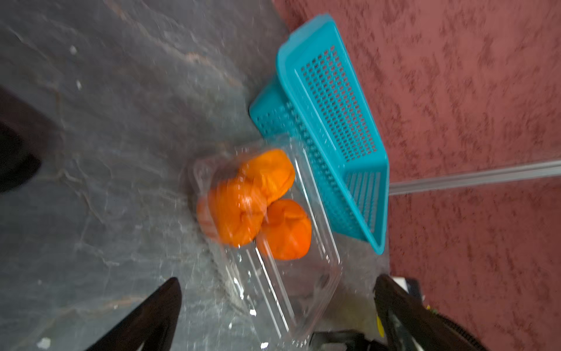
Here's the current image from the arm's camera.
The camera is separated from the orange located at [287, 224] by 24 cm.
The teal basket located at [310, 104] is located 42 cm from the end effector's fingertips.
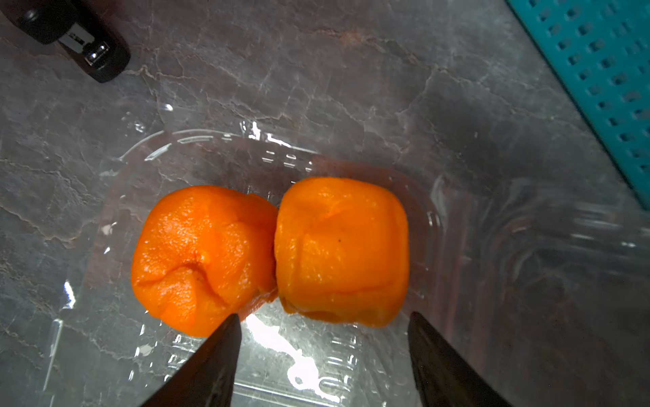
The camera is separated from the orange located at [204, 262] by 10 cm.
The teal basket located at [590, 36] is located 20 cm from the end effector's fingertips.
